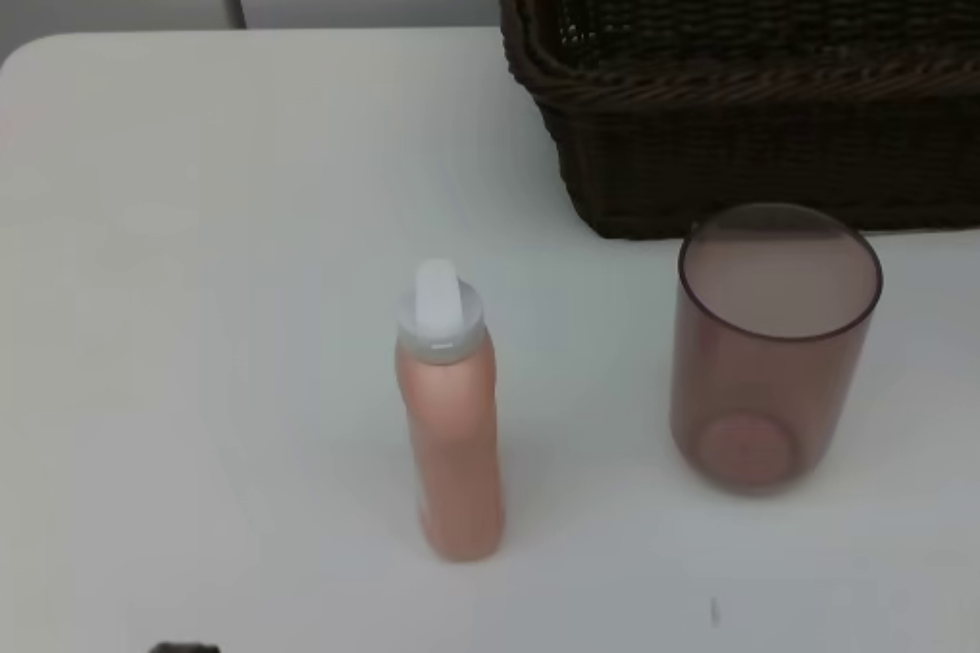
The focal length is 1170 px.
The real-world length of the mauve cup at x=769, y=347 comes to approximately 4.3 inches.
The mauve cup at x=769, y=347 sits 15.1 inches from the camera.
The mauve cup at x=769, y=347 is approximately 2.5 inches in width.
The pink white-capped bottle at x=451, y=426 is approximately 1.2 inches in width.
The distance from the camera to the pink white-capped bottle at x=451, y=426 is 15.1 inches.
